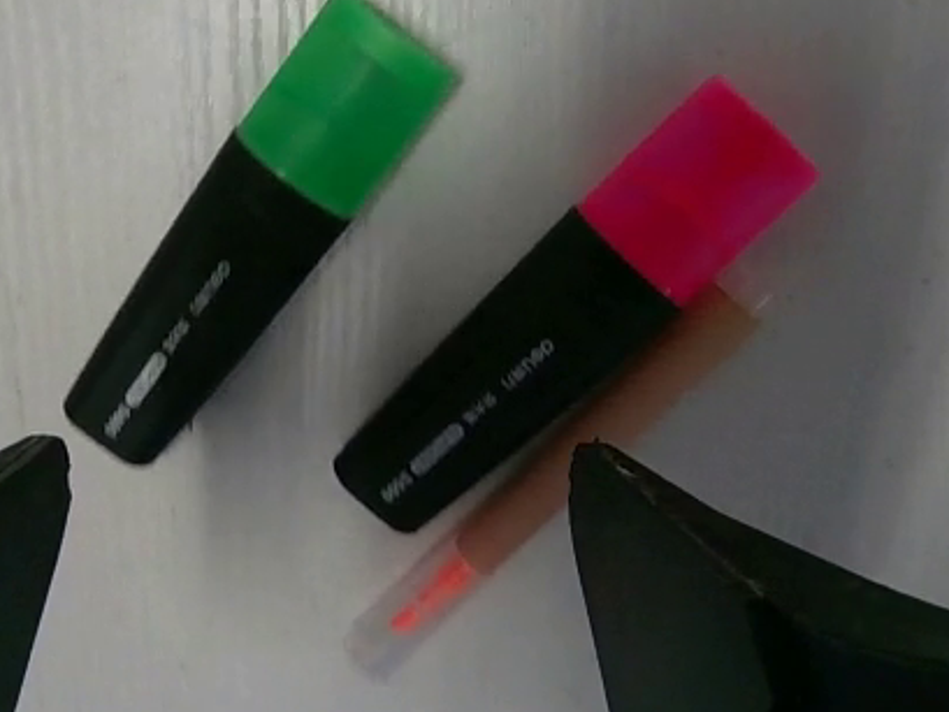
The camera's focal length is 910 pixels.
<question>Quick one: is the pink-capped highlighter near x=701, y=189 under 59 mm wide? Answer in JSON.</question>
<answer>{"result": true}</answer>
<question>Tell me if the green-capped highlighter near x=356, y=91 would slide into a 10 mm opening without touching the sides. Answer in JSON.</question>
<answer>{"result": false}</answer>
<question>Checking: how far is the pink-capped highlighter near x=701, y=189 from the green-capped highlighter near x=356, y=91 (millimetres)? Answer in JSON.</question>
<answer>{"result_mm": 61}</answer>
